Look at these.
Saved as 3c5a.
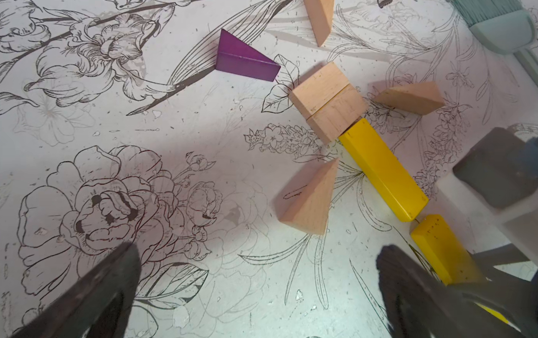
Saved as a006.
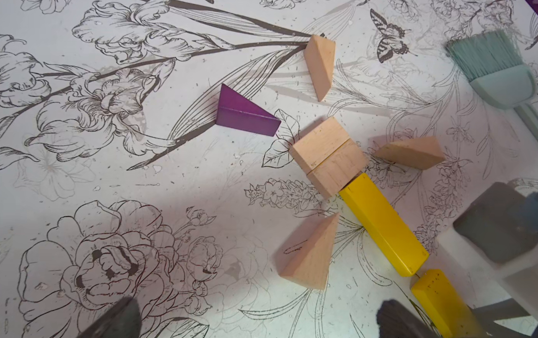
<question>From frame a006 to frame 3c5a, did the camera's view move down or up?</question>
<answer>Down</answer>
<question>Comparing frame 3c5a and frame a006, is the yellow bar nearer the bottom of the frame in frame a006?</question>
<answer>Yes</answer>
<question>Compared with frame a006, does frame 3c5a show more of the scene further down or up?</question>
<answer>Down</answer>
